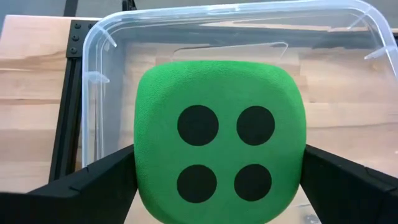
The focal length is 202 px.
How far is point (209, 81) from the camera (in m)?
0.080
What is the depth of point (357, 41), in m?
0.337
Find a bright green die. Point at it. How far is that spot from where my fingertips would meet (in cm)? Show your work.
Where the fingertips would meet: at (219, 149), depth ~ 11.0 cm
Bright green die: at (221, 158), depth ~ 8.3 cm
Forward = object depth - fingertip depth = 8.3 - 11.0 = -2.7 cm
Right of the fingertips ~ -0.2 cm
Down from the fingertips ~ -0.1 cm
Straight-line distance = sqrt(forward**2 + right**2 + down**2) = sqrt((-2.7)**2 + (-0.2)**2 + (-0.1)**2) = 2.7 cm
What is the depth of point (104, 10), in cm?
124.3
